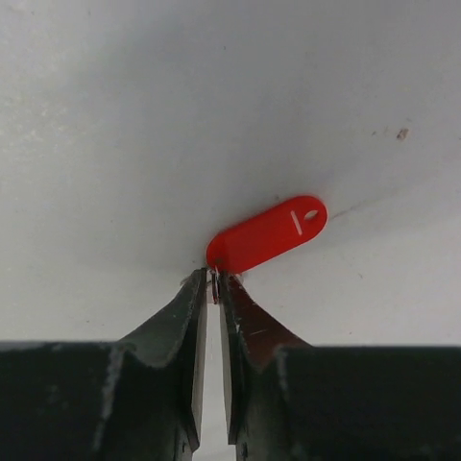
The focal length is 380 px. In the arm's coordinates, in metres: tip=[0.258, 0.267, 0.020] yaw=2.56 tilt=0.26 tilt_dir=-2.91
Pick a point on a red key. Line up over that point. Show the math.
Red key: at (242, 247)
Where the gripper would land: (211, 272)
Gap right in the picture ≈ 0.012 m
Gap up in the picture ≈ 0.013 m
Picture right, in the arm's axes = (cos(yaw), sin(yaw)) = (cos(2.56), sin(2.56)) = (-0.836, 0.549)
Picture up, in the arm's axes = (-sin(yaw), cos(yaw)) = (-0.549, -0.836)
Move = gap right × picture right + gap up × picture up = 0.012 × (-0.836, 0.549) + 0.013 × (-0.549, -0.836) = (-0.017, -0.004) m
Goal = tip + move = (0.258, 0.267) + (-0.017, -0.004) = (0.241, 0.263) m
Length of the move = √((-0.017)² + (-0.004)²) = 0.017 m
Lined up before the move (within 0.02 m)? 0.017 < 0.02, so yes
